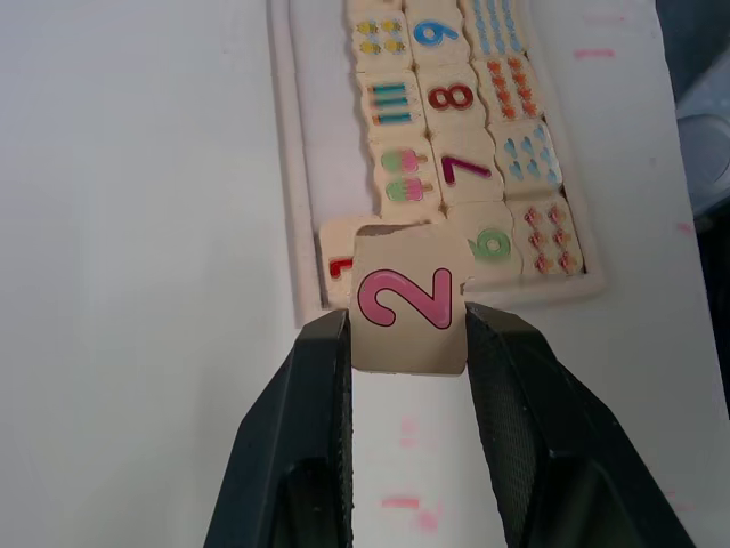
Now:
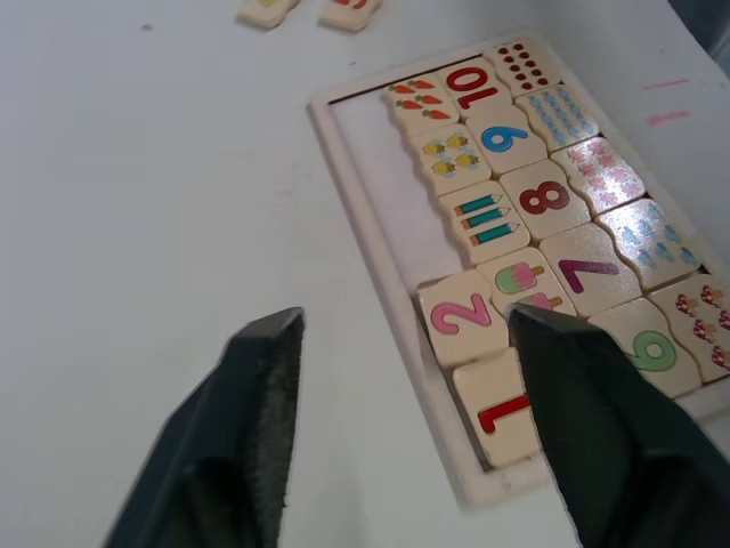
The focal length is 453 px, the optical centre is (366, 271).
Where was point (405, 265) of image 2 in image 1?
[309, 128]
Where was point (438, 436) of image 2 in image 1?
[294, 272]
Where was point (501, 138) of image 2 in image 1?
[432, 33]
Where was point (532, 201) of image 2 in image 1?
[438, 98]
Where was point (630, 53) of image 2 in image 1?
out of view
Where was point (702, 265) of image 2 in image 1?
[563, 188]
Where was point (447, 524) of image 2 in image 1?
[281, 338]
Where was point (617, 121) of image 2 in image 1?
[544, 44]
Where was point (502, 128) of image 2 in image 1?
[436, 24]
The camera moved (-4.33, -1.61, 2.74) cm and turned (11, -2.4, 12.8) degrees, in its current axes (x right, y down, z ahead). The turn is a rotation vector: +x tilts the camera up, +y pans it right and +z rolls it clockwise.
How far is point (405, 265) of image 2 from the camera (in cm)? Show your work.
In image 1: (309, 128)
Lens distortion: small
Corrected for the turn = (309, 128) rotated by (-11, 2.4, -12.8) degrees = (310, 232)
Shift in x = 310 - 405 = -95 px
Pixels from centre = 310 - 366 = -56 px
Depth = (focal length * move right - pixels from centre * move ahead) / shift = (453 * (-4.33) - (-56) * 2.74) / (-95) = (-1961.49 - (-153.44)) / (-95) = -1808.05 / (-95) = 19.0 cm
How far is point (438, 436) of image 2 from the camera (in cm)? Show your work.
In image 1: (294, 272)
Lens distortion: small
Corrected for the turn = (294, 272) rotated by (-11, 2.4, -12.8) degrees = (324, 373)
Shift in x = 324 - 438 = -114 px
Pixels from centre = 324 - 366 = -42 px
Depth = (focal length * move right - pixels from centre * move ahead) / shift = (453 * (-4.33) - (-42) * 2.74) / (-114) = (-1961.49 - (-115.08)) / (-114) = -1846.41 / (-114) = 16.2 cm
